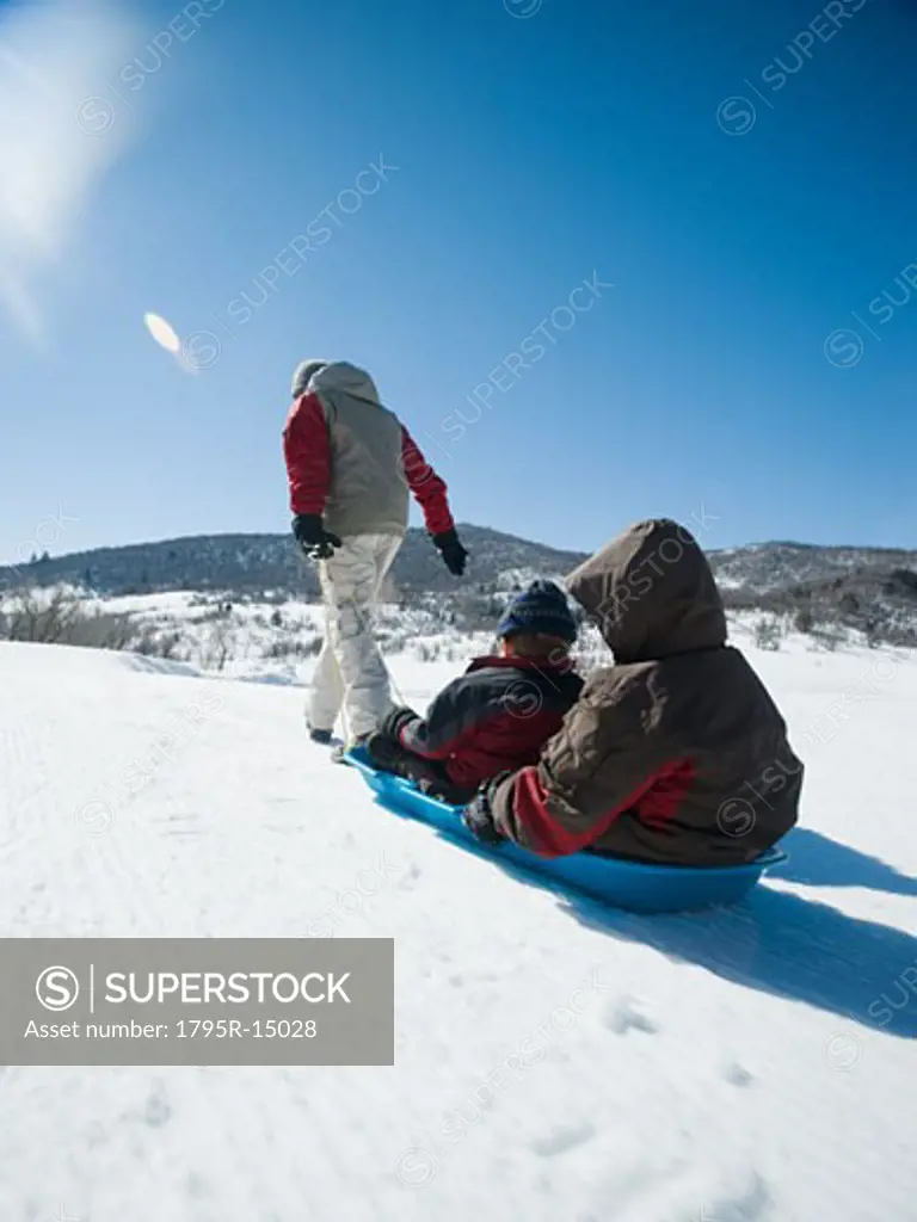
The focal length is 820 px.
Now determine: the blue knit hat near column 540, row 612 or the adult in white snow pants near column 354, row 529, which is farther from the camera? The adult in white snow pants is further.
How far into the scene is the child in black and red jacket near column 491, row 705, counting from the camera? 2.21 meters from the camera.
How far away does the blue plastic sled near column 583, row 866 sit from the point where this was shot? Maybe 1.80 meters.
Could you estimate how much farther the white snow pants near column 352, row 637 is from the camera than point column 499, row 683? Just about 0.97 meters.
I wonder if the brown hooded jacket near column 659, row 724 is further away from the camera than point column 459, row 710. no
